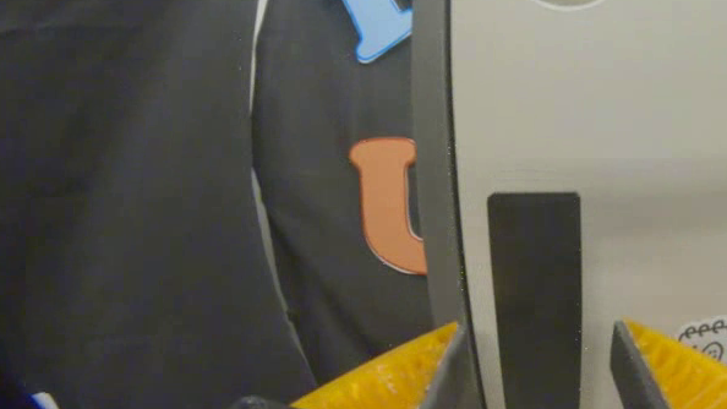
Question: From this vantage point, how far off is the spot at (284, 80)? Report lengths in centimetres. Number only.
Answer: 89.7

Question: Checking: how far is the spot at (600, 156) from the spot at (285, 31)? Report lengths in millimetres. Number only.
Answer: 966

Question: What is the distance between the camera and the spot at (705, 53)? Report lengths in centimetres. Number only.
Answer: 10.0

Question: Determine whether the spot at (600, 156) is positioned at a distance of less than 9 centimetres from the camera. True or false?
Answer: False

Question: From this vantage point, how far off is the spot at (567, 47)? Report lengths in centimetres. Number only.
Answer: 13.1

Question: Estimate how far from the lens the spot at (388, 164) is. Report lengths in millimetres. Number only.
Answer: 743

